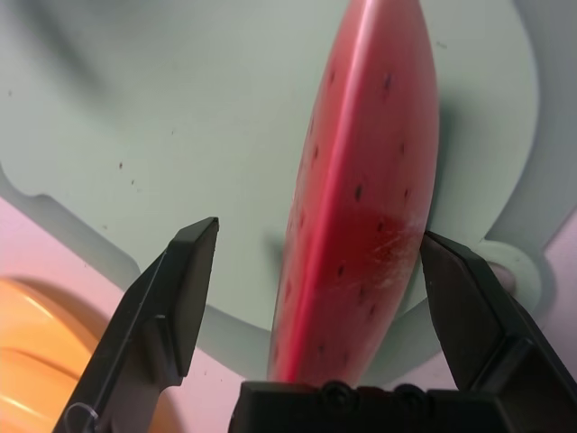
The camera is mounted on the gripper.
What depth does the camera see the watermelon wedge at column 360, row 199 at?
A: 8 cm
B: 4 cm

A

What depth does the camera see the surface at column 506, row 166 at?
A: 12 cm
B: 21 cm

A

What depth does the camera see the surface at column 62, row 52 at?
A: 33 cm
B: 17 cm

B

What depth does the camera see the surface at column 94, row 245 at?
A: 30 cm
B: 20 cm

B

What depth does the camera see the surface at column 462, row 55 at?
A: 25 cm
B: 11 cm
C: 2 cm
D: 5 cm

B

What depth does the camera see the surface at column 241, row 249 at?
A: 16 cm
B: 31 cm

A

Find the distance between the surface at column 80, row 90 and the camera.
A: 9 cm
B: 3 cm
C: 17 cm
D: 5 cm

C

